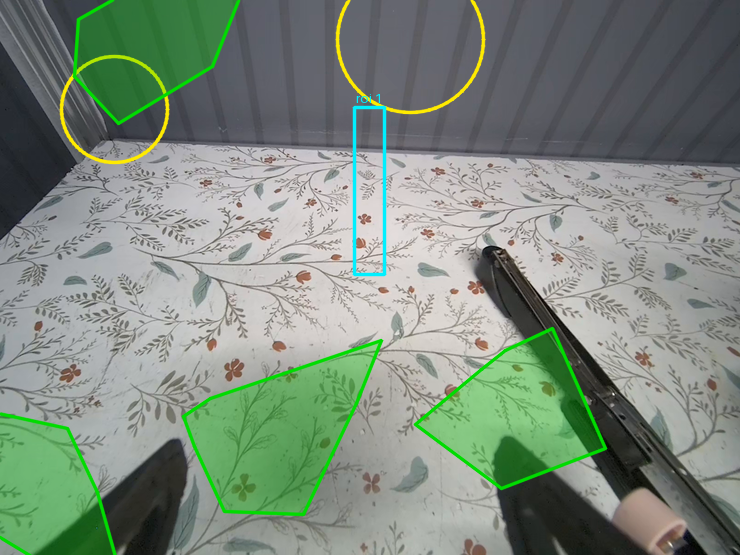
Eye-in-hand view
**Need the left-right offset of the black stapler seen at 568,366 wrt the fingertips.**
right 17.4 centimetres

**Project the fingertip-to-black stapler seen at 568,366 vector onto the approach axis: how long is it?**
about 11.8 centimetres

